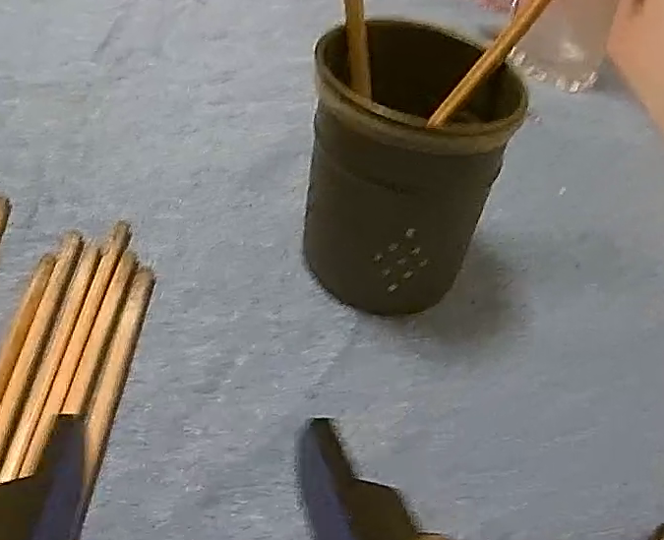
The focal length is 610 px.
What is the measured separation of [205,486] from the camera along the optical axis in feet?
0.643

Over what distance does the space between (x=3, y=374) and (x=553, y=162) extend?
1.055 ft

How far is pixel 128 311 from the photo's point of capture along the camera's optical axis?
9.29 inches

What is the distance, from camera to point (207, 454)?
204 millimetres

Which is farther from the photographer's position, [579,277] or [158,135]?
[158,135]

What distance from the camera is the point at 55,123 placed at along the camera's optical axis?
1.056 feet

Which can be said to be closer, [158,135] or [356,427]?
[356,427]

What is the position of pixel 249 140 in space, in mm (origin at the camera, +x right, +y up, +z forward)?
(-44, 72, 328)

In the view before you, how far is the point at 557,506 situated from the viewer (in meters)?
0.208

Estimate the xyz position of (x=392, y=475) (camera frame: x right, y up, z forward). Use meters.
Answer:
(0.024, -0.073, 0.210)

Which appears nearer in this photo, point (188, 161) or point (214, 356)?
point (214, 356)

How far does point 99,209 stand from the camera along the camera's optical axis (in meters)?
0.277

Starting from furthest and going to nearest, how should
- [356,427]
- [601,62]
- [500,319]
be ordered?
[601,62] > [500,319] > [356,427]

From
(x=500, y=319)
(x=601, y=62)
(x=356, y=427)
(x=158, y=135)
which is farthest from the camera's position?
(x=601, y=62)

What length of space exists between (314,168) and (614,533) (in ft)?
0.618

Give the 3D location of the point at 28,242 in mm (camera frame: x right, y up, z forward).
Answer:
(-142, 13, 258)

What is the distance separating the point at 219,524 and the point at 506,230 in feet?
0.664

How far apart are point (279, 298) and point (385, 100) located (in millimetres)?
95

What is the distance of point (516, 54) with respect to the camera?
0.444m

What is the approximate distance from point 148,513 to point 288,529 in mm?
48

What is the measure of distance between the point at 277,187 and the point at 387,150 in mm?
118

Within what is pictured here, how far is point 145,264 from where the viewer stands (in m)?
0.259

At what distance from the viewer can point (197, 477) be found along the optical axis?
19.8 centimetres
